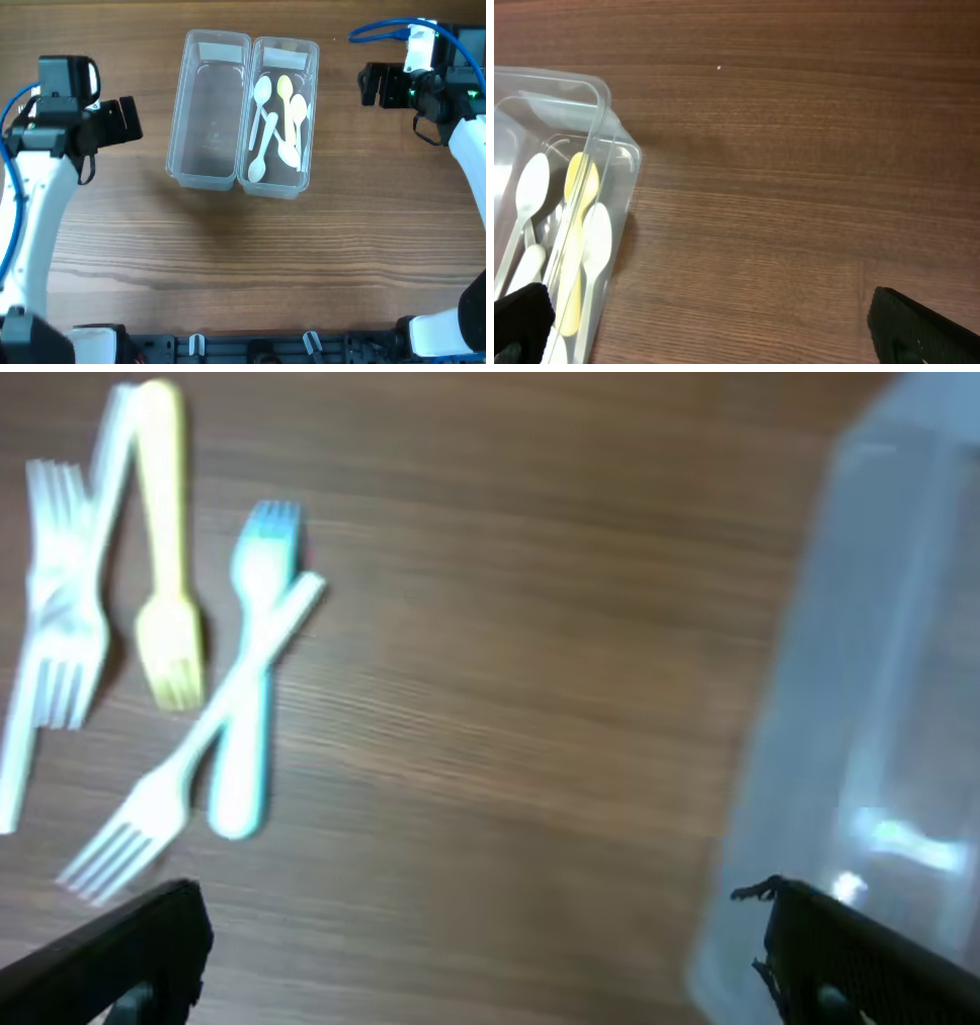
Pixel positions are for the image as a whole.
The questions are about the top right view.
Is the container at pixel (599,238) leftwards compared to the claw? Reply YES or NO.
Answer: YES.
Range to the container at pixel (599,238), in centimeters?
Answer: Depth: 27.9cm.
